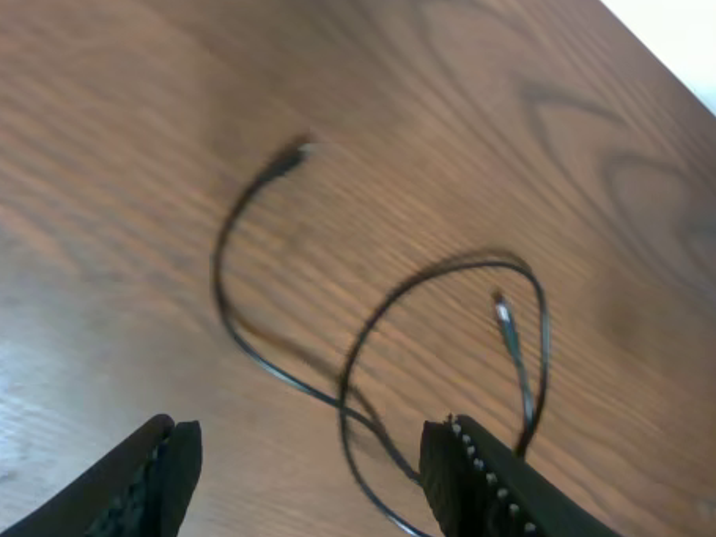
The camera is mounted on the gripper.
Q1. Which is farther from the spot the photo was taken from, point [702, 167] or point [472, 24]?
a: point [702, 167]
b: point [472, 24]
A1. a

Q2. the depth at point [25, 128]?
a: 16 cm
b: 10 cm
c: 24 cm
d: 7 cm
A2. c

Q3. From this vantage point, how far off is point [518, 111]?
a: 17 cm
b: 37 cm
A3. b

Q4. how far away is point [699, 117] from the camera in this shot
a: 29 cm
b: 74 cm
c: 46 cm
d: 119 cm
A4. c

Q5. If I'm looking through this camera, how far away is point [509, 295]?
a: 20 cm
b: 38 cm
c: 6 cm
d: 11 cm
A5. b

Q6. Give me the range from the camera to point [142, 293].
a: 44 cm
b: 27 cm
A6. b

